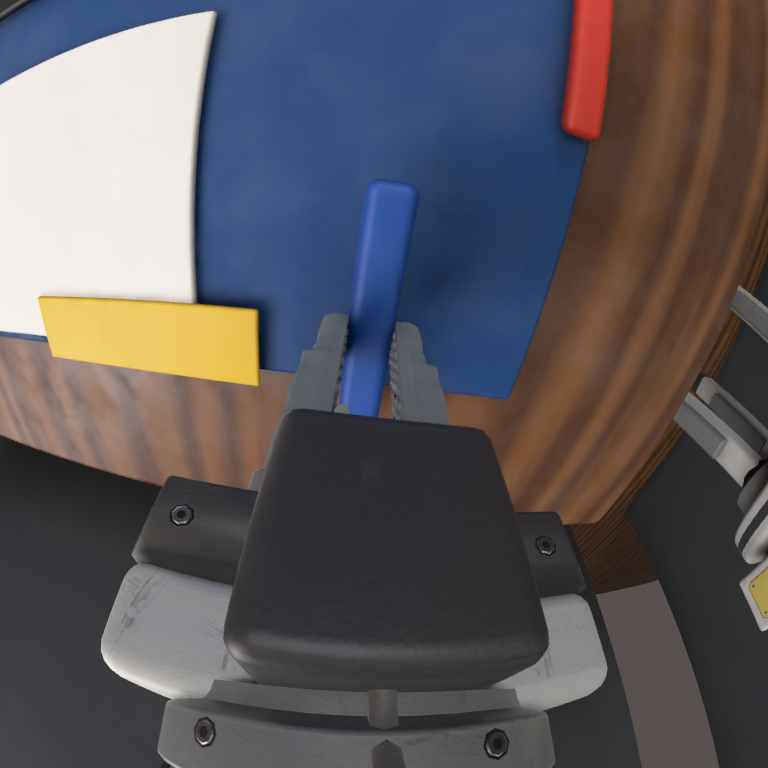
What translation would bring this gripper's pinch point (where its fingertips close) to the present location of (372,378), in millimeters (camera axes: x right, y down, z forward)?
(1, 21, 1)

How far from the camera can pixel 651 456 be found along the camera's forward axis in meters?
1.36

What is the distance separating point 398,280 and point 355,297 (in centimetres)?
1.9

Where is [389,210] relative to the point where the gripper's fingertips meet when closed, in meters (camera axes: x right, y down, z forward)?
(0.009, -0.042, -0.041)

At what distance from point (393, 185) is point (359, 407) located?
4.07 inches

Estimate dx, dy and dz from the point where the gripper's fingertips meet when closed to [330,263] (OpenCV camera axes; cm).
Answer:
(-2.1, -3.9, 1.3)

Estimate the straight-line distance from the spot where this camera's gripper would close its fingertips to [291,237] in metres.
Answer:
0.07

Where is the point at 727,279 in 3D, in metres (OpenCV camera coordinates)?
(0.264, -0.080, 0.180)

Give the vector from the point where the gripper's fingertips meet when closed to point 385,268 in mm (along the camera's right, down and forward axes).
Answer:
(7, -22, -28)

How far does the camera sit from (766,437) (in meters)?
0.38

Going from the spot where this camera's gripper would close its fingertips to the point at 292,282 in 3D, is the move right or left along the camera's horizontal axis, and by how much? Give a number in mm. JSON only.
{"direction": "left", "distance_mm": 42}

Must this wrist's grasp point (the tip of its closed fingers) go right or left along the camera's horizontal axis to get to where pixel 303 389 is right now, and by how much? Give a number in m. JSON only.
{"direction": "left", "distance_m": 0.018}

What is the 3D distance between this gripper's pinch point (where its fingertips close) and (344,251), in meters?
0.05

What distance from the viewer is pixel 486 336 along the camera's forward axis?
8.02 inches

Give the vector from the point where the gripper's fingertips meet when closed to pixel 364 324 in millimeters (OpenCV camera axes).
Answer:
(-2, -2, -15)

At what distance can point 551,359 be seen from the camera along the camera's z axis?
0.22 metres

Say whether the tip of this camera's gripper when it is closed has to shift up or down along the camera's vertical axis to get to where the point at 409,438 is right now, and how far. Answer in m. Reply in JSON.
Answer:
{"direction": "down", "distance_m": 0.031}

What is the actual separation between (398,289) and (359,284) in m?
0.02

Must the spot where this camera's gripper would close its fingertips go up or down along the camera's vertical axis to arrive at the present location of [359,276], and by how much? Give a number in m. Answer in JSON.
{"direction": "up", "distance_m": 0.020}

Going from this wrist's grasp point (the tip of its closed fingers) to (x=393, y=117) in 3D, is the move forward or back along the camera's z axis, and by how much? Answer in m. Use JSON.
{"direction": "back", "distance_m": 0.029}
